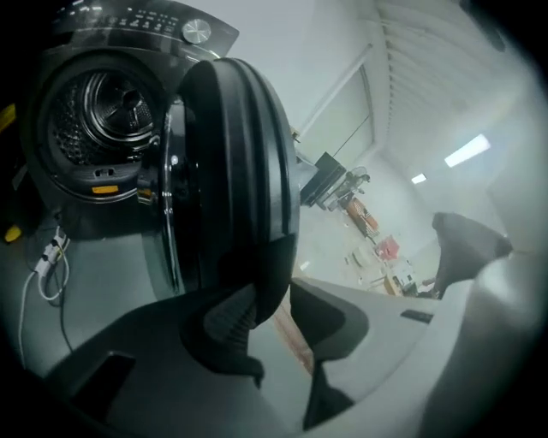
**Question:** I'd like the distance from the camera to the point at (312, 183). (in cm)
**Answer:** 228.7cm.

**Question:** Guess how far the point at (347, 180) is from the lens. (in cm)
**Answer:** 285.1cm.

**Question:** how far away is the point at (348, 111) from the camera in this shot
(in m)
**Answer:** 1.796m.

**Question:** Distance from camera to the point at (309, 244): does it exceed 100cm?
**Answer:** Yes.

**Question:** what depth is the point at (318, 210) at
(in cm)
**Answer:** 319.1cm.

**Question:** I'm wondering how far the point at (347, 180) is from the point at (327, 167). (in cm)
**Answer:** 117.3cm.

